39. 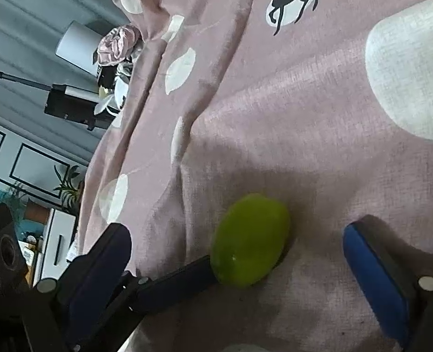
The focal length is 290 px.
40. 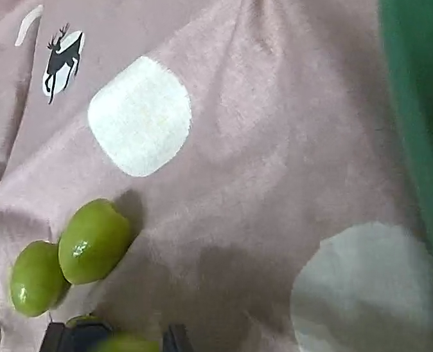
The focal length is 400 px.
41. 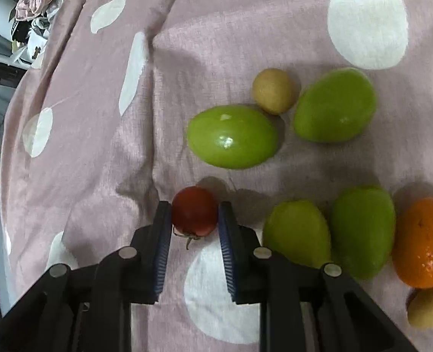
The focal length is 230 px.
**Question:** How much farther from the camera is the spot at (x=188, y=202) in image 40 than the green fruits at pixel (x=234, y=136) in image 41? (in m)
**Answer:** 0.087m

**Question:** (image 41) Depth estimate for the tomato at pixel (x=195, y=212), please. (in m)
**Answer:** 0.121m

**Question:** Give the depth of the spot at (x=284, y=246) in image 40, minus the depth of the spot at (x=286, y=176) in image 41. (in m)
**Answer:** 0.021m

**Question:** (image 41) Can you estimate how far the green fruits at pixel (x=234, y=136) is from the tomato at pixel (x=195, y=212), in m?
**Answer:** 0.044m

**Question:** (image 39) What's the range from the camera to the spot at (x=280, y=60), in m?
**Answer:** 0.189m

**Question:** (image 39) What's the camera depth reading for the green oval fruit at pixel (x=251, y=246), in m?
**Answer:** 0.126m

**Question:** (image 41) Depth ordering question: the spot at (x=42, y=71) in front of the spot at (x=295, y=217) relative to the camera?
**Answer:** nope

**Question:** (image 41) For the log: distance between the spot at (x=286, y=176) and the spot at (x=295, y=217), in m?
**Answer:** 0.034m

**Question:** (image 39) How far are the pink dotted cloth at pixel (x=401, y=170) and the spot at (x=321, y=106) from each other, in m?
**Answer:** 0.053m

